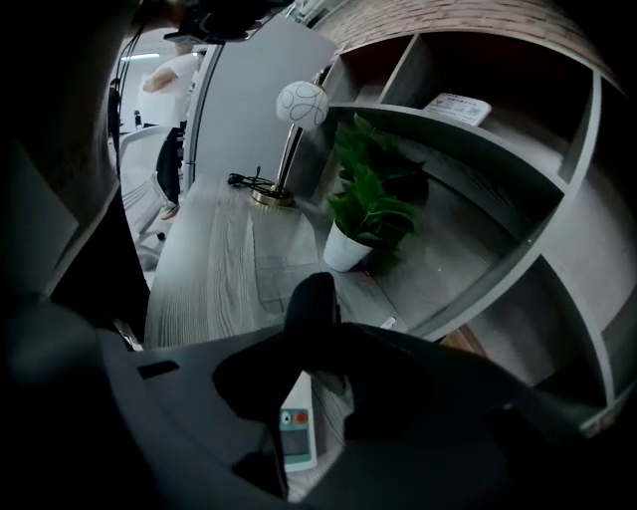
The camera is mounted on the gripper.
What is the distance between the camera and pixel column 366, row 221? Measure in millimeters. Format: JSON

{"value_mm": 279}

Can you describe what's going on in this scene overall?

A gripper is positioned over a grey wood-grain desk that holds a lamp with a round white shade, a leafy plant in a pot and a few other items. Shelving with open compartments stands along the right side, with a brick-patterned wall above it. In the background on the left, a person is standing near a pale chair.

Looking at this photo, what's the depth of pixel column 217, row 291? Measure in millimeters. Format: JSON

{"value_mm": 197}

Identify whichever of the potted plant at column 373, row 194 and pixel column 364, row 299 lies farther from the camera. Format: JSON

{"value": "pixel column 364, row 299"}

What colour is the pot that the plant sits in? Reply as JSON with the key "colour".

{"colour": "white"}

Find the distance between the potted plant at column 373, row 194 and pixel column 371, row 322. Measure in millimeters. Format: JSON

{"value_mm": 245}

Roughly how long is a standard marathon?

A standard marathon is about 42.2 kilometres long.

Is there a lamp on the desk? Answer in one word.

Yes

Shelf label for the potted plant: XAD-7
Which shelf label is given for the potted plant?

XAD-7

